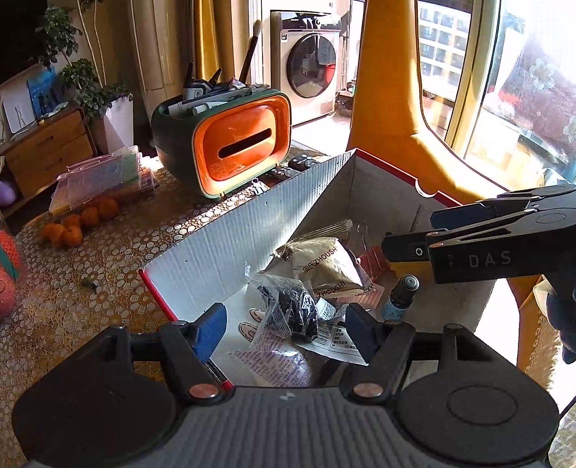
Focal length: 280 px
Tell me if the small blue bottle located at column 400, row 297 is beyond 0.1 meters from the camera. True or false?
True
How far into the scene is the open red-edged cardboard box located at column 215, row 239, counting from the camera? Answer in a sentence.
The open red-edged cardboard box located at column 215, row 239 appears at a camera distance of 0.246 meters.
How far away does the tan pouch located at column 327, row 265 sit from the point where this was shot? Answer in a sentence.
The depth of the tan pouch located at column 327, row 265 is 0.286 meters.
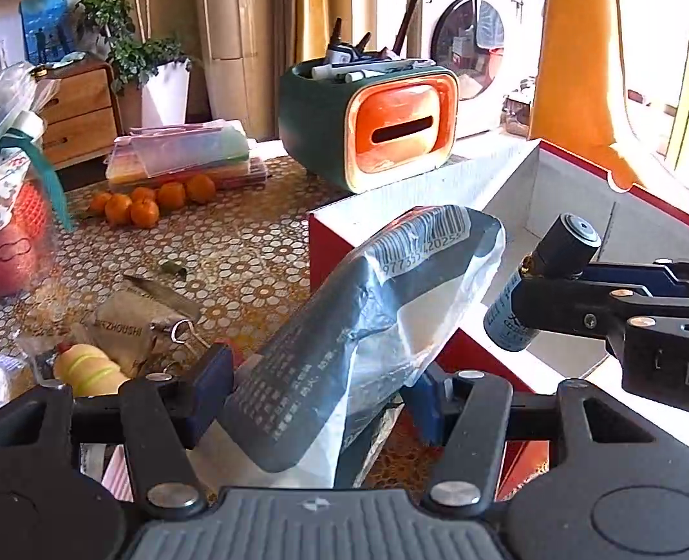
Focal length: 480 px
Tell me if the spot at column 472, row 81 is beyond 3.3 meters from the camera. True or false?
False
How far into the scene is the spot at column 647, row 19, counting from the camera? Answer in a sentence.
The spot at column 647, row 19 appears at a camera distance of 1.944 meters.
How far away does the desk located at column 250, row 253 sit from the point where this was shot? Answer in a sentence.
The depth of the desk located at column 250, row 253 is 0.491 meters.
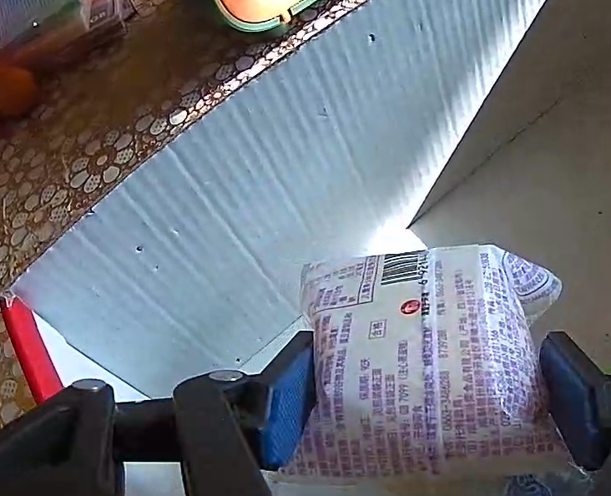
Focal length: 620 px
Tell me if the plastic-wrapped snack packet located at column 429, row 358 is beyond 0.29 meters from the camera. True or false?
False
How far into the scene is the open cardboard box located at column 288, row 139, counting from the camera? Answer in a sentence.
The open cardboard box located at column 288, row 139 appears at a camera distance of 0.191 meters.
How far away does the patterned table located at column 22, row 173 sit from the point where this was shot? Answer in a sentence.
The depth of the patterned table located at column 22, row 173 is 0.367 meters.
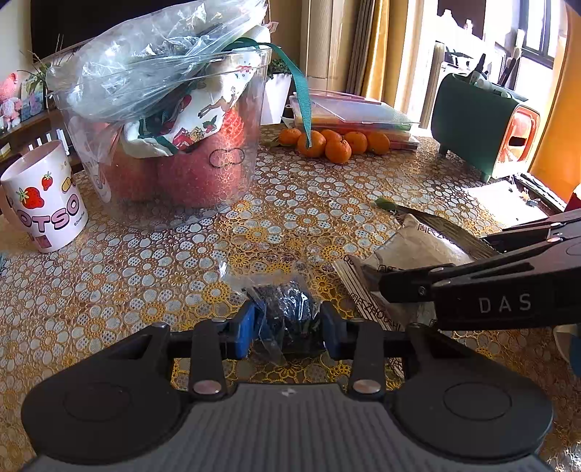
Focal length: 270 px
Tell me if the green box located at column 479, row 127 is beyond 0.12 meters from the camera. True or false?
True
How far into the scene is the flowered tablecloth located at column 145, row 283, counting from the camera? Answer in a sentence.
The flowered tablecloth located at column 145, row 283 appears at a camera distance of 0.190 meters.
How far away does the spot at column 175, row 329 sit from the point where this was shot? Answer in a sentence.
The depth of the spot at column 175, row 329 is 0.164 meters.
